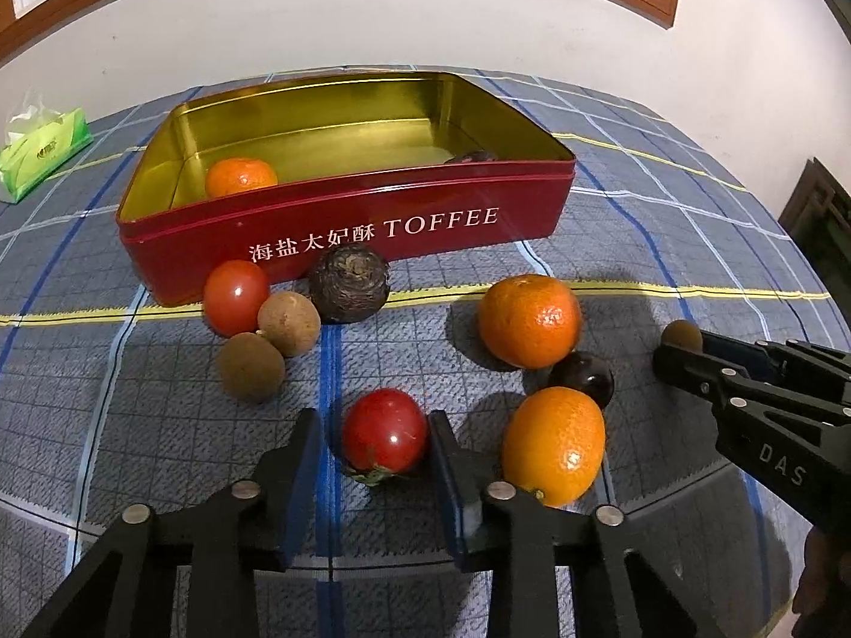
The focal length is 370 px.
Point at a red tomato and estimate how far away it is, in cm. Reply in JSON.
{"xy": [383, 438], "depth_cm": 10.4}
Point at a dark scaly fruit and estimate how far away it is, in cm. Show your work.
Position in the image: (349, 281)
Edge pixels: (345, 243), (350, 323)
Apparent span = √((350 − 345)² + (323 − 243)²) = 80 px
Actual span ≈ 3.3 cm
Distance from the camera = focal length × actual span / apparent span = 370 × 3.3 / 80 = 15.3 cm
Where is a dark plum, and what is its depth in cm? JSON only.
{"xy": [579, 375], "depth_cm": 12.0}
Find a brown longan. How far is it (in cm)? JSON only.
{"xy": [682, 333], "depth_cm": 13.4}
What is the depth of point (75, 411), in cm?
12.6
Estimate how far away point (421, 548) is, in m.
0.103
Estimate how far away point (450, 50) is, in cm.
53.6
